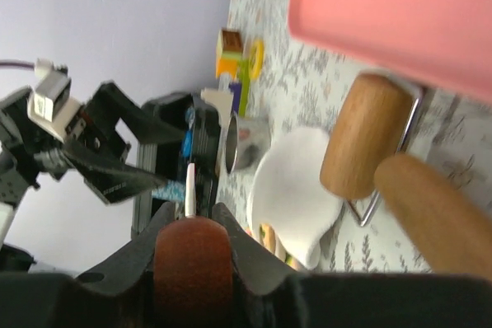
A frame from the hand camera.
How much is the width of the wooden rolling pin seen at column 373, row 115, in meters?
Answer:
0.03 meters
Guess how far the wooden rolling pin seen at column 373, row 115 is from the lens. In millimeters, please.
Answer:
156 millimeters
